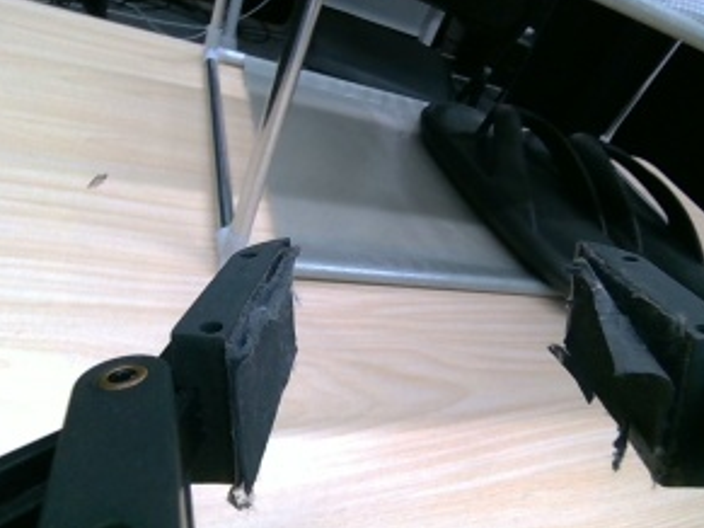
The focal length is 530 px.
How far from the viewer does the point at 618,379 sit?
0.258 ft

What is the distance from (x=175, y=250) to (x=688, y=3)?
0.943 feet

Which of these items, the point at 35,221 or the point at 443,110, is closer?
the point at 35,221

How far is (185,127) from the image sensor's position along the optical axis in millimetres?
370

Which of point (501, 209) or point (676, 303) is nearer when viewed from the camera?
point (676, 303)

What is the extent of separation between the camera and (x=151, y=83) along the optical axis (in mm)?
395

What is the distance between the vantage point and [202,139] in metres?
0.367

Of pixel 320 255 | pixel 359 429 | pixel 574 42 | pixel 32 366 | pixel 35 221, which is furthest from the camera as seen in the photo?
pixel 574 42

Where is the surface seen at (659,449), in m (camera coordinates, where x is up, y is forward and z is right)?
(-0.026, 0.072, 0.044)

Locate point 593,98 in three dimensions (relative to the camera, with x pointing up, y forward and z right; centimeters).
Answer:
(49.7, 150.9, 72.7)

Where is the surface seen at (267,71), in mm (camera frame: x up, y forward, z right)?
(171, 466, -74)

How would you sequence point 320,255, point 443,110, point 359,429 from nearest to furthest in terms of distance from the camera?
point 359,429, point 320,255, point 443,110

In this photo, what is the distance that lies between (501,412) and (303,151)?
0.760ft

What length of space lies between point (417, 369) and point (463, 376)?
2.8 cm

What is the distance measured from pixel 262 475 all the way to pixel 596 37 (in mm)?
1663

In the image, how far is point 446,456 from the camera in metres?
0.245

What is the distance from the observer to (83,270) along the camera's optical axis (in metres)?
0.254

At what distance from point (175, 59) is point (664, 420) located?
0.453 m

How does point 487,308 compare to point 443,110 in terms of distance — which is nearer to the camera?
point 487,308

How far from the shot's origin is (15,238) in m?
0.254

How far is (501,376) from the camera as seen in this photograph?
297mm

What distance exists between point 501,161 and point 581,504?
25.4 centimetres

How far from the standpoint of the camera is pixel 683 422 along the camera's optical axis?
0.069 metres
